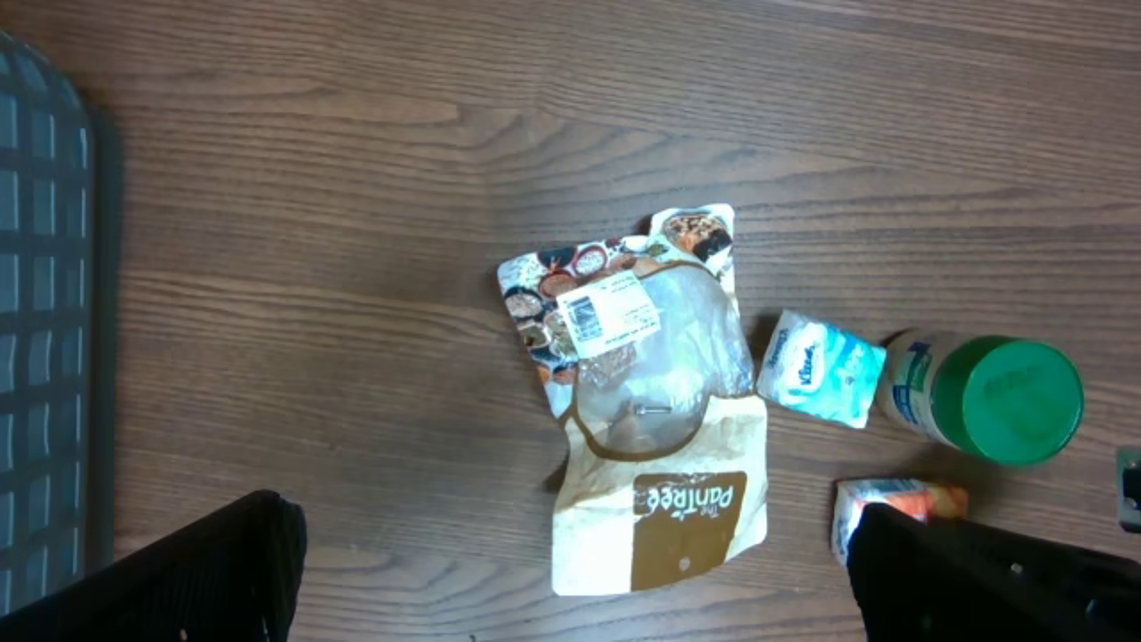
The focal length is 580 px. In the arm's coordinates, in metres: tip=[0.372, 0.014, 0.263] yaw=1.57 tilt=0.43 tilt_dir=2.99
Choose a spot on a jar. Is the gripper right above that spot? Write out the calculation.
Jar: at (985, 391)
Spot straight below the gripper: (544, 367)
Gap right in the image: about 0.224 m
Gap up in the image: about -0.007 m
Image right, in the arm's axes = (cos(yaw), sin(yaw)) = (cos(1.57), sin(1.57)) = (0.001, 1.000)
Image up, in the arm's axes = (-sin(yaw), cos(yaw)) = (-1.000, 0.001)
Move = gap right * image right + gap up * image up = 0.224 * (0.001, 1.000) + (-0.007) * (-1.000, 0.001) = (0.007, 0.224) m
Target = tip + move = (0.372, 0.014) + (0.007, 0.224) = (0.379, 0.238) m
Length of the move = sqrt(0.007^2 + 0.224^2) = 0.224 m
Lined up (within 0.02 m)? 0.224 >= 0.02, so no
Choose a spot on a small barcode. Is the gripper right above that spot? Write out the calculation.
Small barcode: at (589, 329)
Spot straight below the gripper: (544, 367)
Gap right in the image: about 0.024 m
Gap up in the image: about 0.022 m
Image right, in the arm's axes = (cos(yaw), sin(yaw)) = (cos(1.57), sin(1.57)) = (0.001, 1.000)
Image up, in the arm's axes = (-sin(yaw), cos(yaw)) = (-1.000, 0.001)
Move = gap right * image right + gap up * image up = 0.024 * (0.001, 1.000) + 0.022 * (-1.000, 0.001) = (-0.022, 0.024) m
Target = tip + move = (0.372, 0.014) + (-0.022, 0.024) = (0.350, 0.038) m
Length of the move = sqrt((-0.022)^2 + 0.024^2) = 0.033 m
Lined up (within 0.02 m)? 0.033 >= 0.02, so no
